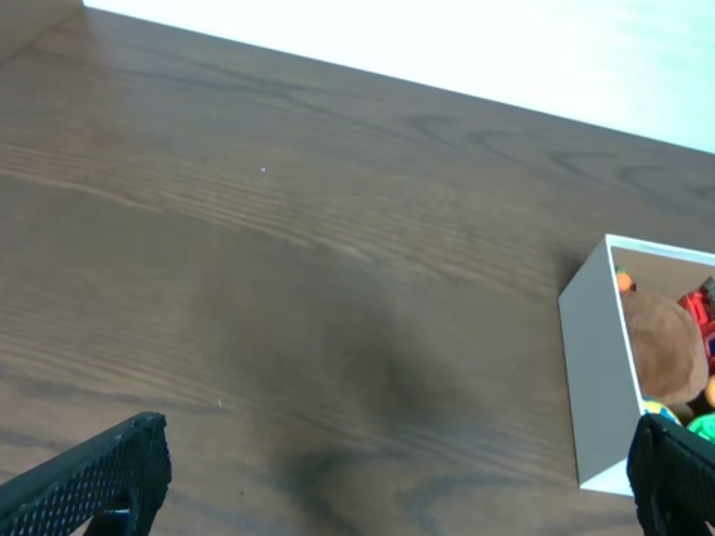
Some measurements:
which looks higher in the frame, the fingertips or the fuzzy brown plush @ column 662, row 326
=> the fuzzy brown plush @ column 662, row 326
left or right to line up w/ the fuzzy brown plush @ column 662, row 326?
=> right
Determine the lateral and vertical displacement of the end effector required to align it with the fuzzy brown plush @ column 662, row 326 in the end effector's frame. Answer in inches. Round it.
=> right 8 in and down 5 in
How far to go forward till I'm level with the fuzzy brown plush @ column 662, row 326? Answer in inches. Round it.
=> 10 in
